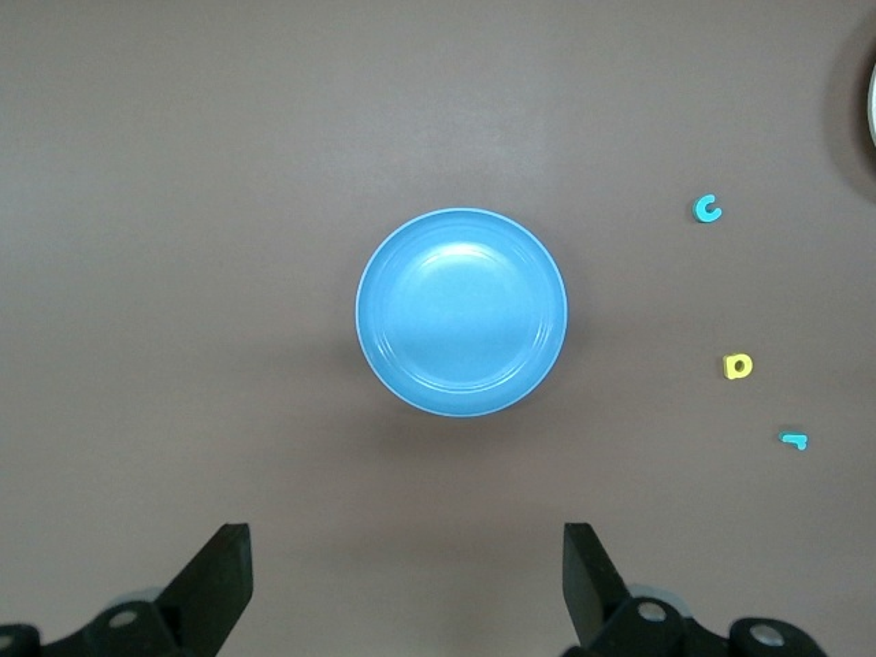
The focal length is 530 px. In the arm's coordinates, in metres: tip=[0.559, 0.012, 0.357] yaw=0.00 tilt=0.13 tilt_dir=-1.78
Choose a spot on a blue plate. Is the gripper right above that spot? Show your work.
Blue plate: pixel (460, 300)
Where the gripper would land: (441, 319)
Offset right in the image ≈ 0.019 m
Offset up in the image ≈ 0.018 m
Image right, in the arm's axes = (cos(yaw), sin(yaw)) = (cos(0.00), sin(0.00)) = (1.000, 0.000)
Image up, in the arm's axes = (-sin(yaw), cos(yaw)) = (0.000, 1.000)
Move = offset right × image right + offset up × image up = 0.019 × (1.000, 0.000) + 0.018 × (0.000, 1.000) = (0.019, 0.018) m
New position = tip + move = (0.559, 0.012) + (0.019, 0.018) = (0.578, 0.030) m
Distance to move = √(0.019² + 0.018²) = 0.026 m
Lined up (within 0.02 m)? 0.026 ≥ 0.02, so no
